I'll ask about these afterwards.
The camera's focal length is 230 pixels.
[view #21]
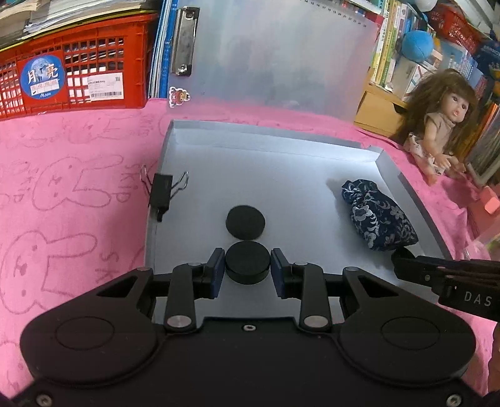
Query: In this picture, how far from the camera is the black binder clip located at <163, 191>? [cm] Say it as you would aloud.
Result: Seventeen centimetres
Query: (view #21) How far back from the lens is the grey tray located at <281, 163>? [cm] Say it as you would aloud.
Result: Twenty-six centimetres
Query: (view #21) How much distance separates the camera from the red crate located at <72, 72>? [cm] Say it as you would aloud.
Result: Twenty-four centimetres
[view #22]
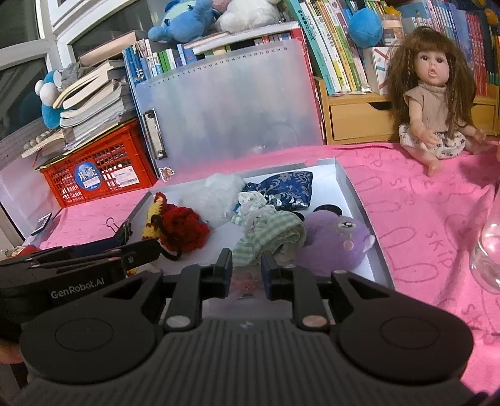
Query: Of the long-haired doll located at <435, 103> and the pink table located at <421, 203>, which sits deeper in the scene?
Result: The long-haired doll
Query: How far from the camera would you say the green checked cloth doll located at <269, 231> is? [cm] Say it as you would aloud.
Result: Nineteen centimetres
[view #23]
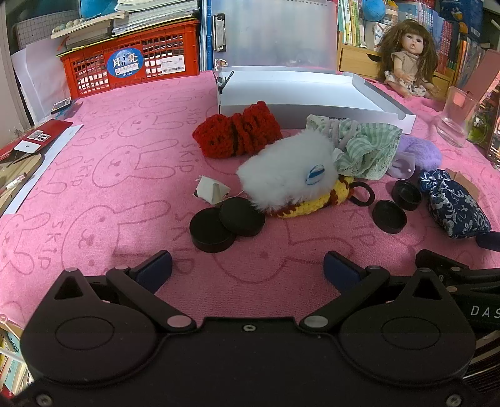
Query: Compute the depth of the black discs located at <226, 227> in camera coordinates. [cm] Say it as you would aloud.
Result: Sixteen centimetres
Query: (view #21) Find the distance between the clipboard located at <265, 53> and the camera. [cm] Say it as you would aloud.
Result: Thirty centimetres
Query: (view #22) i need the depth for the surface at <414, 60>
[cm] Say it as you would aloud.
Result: Twenty-six centimetres
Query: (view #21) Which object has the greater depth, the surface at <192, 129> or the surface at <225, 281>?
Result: The surface at <192, 129>
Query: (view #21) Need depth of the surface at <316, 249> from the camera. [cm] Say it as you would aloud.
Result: Twenty centimetres
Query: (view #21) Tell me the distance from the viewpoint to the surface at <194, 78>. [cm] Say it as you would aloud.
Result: Twenty-nine centimetres
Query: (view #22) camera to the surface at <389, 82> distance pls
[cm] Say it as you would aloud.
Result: Thirty-three centimetres
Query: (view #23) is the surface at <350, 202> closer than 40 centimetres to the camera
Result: Yep
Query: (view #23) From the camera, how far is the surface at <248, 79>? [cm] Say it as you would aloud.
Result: Forty-three centimetres
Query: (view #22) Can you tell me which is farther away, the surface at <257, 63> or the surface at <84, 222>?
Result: The surface at <84, 222>
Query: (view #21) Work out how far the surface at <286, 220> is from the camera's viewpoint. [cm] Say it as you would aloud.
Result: Twenty-one centimetres
